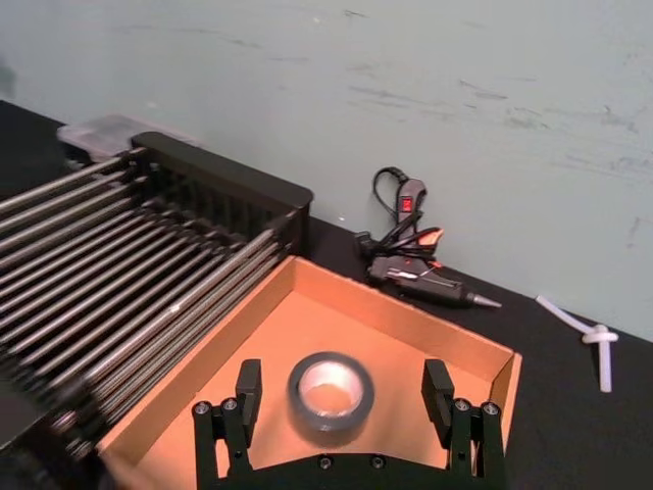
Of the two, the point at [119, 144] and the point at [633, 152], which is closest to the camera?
the point at [633, 152]
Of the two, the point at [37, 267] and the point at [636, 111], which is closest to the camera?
the point at [636, 111]
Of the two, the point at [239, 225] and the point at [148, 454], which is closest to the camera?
the point at [148, 454]
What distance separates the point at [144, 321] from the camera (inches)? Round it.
about 13 inches
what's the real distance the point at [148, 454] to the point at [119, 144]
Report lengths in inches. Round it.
about 15 inches
